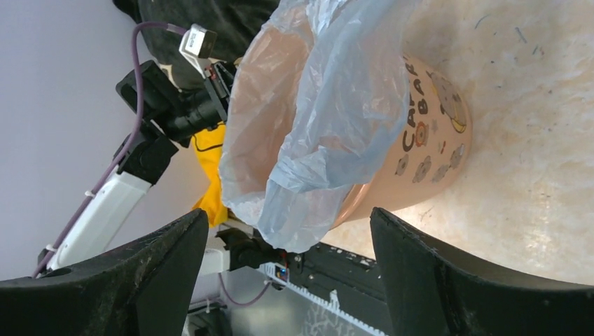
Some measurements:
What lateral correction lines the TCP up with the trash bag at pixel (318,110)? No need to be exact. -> 2cm right.
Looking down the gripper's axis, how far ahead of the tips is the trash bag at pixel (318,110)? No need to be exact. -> ~8cm.
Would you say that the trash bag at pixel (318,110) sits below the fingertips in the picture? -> No.
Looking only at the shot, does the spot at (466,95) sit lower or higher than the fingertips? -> Higher.
